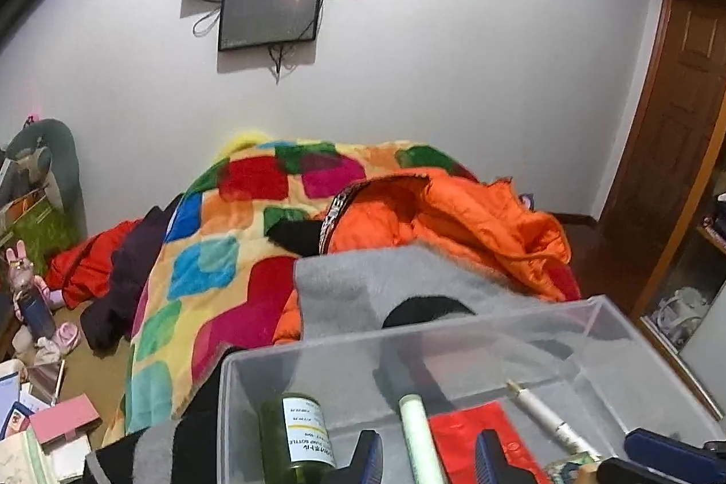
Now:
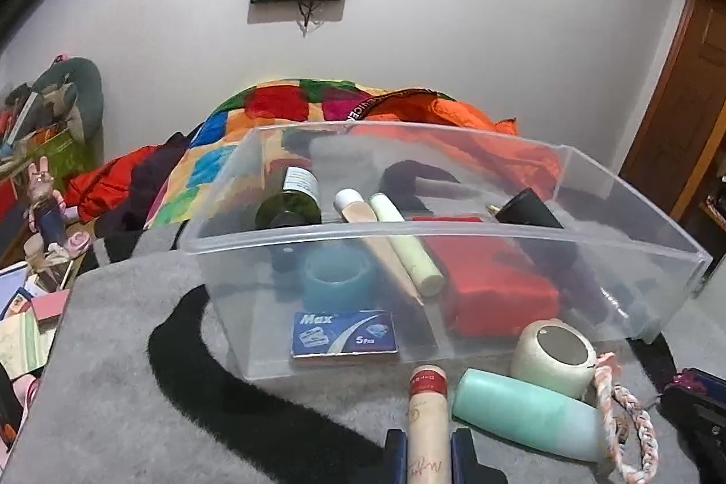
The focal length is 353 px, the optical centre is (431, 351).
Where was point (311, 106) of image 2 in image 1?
[290, 180]
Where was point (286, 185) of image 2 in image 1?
[289, 454]
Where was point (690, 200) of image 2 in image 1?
[687, 227]
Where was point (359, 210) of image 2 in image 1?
hidden
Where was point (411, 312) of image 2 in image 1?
out of view
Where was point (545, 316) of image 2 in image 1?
out of view
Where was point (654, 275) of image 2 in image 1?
out of view
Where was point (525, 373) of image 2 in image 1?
out of view
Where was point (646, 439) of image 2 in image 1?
out of view
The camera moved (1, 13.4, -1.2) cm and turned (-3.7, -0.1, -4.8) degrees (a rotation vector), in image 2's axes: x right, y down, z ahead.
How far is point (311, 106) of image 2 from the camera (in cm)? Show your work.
Match in image 1: (290, 180)
Lens distortion: too large to triangulate
Estimated depth ≈ 63.2 cm
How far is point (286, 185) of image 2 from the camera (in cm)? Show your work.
Match in image 1: (289, 454)
Lens distortion: too large to triangulate
Estimated depth ≈ 17.9 cm
